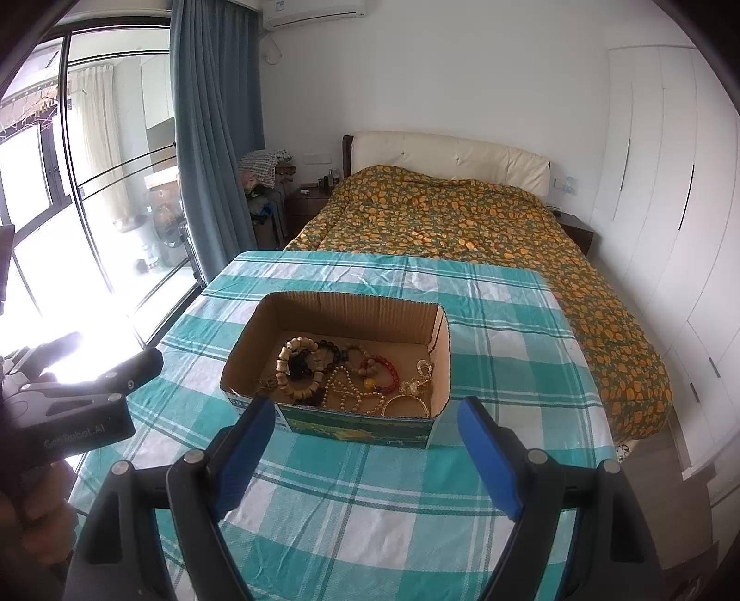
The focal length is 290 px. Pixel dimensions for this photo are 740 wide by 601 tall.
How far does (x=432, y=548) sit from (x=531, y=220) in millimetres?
2059

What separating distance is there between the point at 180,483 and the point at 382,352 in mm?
422

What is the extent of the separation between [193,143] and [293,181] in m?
1.172

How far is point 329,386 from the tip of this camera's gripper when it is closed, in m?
0.306

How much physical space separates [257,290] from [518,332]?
578 millimetres

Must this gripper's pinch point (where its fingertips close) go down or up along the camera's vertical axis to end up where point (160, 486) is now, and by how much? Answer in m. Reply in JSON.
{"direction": "down", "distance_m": 0.018}

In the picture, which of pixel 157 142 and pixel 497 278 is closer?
pixel 497 278

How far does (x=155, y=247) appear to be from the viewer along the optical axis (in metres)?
2.191

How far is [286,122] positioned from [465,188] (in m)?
1.654

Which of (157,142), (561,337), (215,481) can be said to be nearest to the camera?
(215,481)

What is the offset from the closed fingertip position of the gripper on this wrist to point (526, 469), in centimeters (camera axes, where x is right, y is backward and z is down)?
(5.2, 5.7, 1.2)

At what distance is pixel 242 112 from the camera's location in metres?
1.767

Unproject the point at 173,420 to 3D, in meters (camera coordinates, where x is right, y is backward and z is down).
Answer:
(-0.313, -0.367, 0.165)

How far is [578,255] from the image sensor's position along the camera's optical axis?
4.403ft

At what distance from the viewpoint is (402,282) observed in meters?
0.641

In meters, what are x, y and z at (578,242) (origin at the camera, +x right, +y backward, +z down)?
(1.833, -1.857, -0.667)

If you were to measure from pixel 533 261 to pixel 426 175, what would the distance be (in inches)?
44.13

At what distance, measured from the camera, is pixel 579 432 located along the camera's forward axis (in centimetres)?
32.5

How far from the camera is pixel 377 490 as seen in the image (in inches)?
11.99

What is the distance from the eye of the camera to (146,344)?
1.479 m

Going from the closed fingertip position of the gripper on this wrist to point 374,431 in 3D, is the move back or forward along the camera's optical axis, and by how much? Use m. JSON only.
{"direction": "forward", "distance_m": 0.194}

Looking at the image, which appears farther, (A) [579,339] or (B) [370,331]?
(A) [579,339]

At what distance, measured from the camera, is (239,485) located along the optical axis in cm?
8.1

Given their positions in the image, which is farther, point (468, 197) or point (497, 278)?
point (468, 197)

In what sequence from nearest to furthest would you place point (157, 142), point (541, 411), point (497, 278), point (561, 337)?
point (541, 411)
point (561, 337)
point (497, 278)
point (157, 142)

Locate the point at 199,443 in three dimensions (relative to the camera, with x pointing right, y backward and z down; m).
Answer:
(-0.246, -0.343, 0.184)

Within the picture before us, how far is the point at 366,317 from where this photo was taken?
1.537ft
